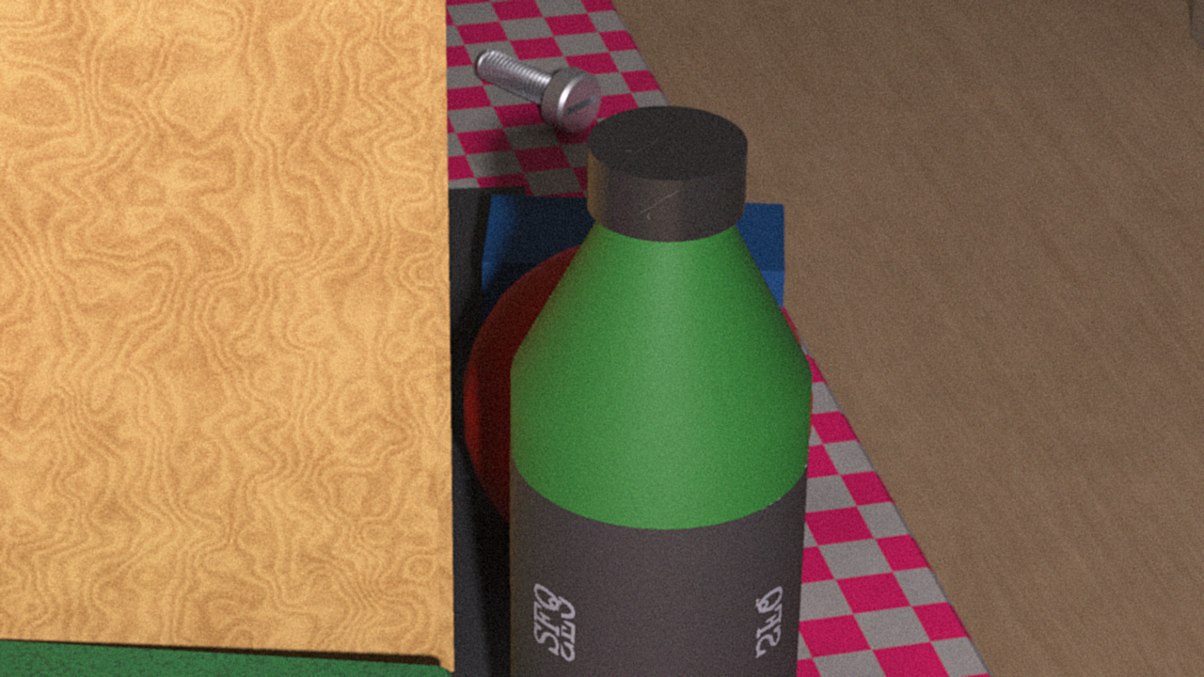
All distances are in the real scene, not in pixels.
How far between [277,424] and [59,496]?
0.049 metres

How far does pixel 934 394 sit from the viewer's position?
6.645 ft

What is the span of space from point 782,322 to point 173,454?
0.485 ft

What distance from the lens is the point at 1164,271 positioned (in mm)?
2159

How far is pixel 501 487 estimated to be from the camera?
2.485 feet

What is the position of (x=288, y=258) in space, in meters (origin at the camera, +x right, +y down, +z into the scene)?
(-0.065, -0.017, 0.684)

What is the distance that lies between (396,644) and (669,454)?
14.4 cm

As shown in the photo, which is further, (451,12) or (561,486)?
(451,12)

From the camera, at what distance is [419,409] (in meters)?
0.708

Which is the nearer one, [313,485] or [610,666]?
[610,666]

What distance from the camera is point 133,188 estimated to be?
670 millimetres

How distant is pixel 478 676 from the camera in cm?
74.9

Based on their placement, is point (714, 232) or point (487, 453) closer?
point (714, 232)

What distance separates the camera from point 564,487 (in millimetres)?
628

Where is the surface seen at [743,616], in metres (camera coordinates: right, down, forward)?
(0.028, 0.054, 0.642)

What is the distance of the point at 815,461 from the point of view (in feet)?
2.715

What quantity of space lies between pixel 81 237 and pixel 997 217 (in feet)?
5.215
